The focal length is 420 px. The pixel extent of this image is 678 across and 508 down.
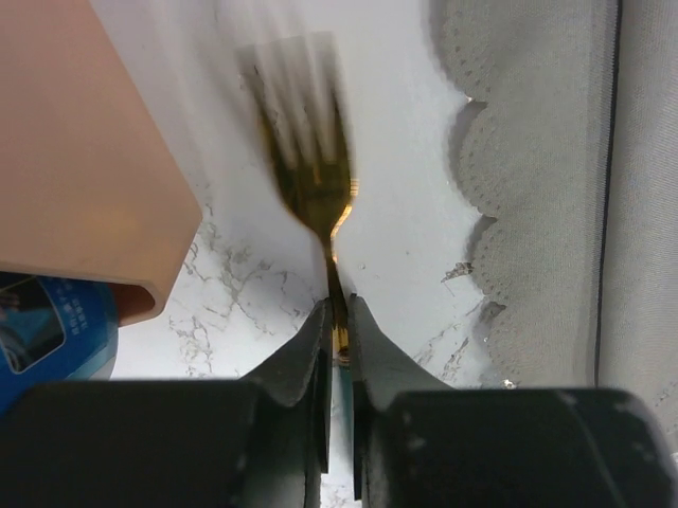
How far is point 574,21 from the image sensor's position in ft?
0.34

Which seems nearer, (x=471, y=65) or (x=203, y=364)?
(x=471, y=65)

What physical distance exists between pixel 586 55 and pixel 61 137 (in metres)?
0.12

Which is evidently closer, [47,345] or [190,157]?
[47,345]

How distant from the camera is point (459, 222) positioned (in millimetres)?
136

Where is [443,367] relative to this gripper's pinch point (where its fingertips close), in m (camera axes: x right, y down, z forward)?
(0.043, 0.028, 0.024)

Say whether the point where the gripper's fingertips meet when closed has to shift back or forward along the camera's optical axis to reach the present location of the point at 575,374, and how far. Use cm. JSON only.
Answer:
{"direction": "forward", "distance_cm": 2.0}

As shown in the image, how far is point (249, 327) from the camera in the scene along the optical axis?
0.15 meters

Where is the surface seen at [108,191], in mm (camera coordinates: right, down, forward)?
(-48, -13, 83)

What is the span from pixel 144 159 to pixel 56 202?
0.118ft

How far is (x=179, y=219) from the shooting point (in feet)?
0.36

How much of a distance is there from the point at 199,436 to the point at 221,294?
0.12 m

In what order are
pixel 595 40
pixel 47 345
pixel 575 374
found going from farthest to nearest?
pixel 575 374
pixel 595 40
pixel 47 345

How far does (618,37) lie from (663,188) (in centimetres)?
4.9

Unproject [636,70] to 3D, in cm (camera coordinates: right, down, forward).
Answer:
(7.4, -4.7, 10.5)

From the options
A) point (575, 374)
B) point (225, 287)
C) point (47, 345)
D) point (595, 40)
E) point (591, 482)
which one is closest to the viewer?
point (591, 482)

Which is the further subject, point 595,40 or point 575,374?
point 575,374

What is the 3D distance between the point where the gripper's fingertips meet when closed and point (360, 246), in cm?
2.5

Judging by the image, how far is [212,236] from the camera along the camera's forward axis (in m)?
0.13

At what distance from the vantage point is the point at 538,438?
32 millimetres

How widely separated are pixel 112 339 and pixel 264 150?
62 mm

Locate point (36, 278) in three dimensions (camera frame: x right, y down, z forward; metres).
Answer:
(-0.054, 0.004, 0.072)

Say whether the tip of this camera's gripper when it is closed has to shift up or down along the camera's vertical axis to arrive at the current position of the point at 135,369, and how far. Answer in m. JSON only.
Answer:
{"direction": "down", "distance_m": 0.026}

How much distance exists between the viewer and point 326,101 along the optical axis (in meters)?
0.11

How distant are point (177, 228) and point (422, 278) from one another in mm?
83

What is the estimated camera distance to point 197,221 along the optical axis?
4.86 inches

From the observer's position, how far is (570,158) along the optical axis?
0.12 meters
